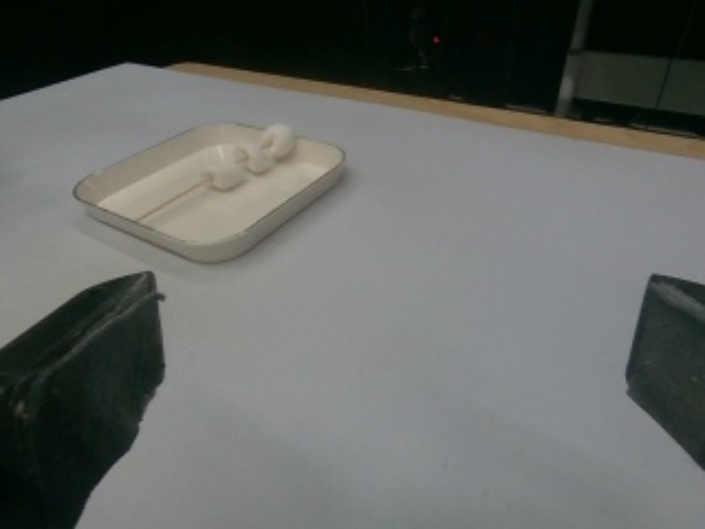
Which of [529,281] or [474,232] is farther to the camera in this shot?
[474,232]

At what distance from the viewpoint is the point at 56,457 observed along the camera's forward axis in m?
0.057

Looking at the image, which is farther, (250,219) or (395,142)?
(395,142)

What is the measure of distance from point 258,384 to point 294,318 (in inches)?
1.65

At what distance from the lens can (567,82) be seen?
5.196 feet

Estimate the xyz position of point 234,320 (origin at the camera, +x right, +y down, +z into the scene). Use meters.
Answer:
(-0.059, 0.028, 0.237)

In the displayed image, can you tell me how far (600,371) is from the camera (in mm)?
203

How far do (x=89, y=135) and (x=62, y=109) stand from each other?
0.109 meters

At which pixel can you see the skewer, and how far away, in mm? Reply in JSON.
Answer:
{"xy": [168, 199], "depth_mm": 336}

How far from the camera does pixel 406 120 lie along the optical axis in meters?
0.445

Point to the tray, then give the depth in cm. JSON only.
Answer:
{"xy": [232, 241], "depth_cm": 26.5}

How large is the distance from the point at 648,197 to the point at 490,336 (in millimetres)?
180

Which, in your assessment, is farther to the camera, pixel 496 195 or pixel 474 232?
pixel 496 195

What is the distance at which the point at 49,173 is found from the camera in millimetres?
385

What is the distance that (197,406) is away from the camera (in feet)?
0.644

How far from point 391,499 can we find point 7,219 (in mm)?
320

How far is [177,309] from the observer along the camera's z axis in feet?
0.803

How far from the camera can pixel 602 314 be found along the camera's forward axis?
23.0cm

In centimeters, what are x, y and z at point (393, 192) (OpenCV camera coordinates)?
(2.8, -5.0, 33.5)
